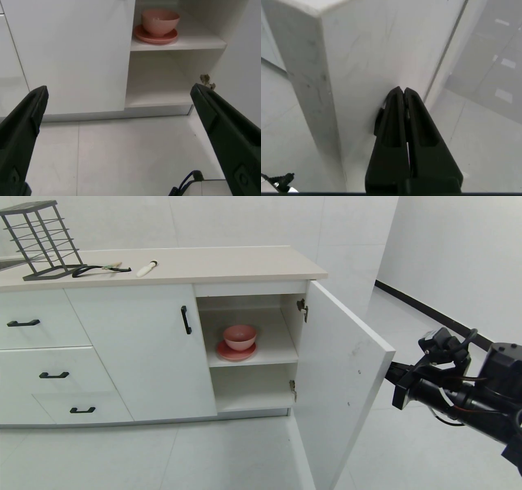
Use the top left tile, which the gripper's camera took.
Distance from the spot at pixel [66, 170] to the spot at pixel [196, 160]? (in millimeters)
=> ~547mm
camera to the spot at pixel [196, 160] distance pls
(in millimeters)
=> ~850mm
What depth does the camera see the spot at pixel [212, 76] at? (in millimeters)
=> ~871mm
